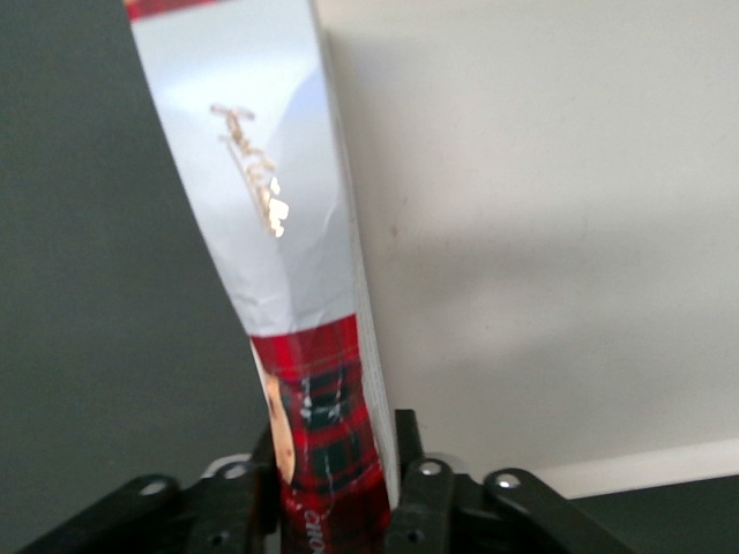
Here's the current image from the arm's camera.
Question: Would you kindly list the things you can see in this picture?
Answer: I can see black gripper fingers, a white and red plaid item with a shiny gold mark, a pale off-white surface and a dark grey-green surface.

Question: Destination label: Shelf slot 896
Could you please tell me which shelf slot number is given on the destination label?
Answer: The destination label gives shelf slot 896.

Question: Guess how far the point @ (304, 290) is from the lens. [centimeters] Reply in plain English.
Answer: Depth: 9.4 cm.

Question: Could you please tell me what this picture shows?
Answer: The picture shows a close view of a black gripper grasping a glossy item with white and red plaid areas, in front of an off-white surface and a dark grey-green background.

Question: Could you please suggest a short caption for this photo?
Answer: A black gripper holds an item with a white and red plaid cover.

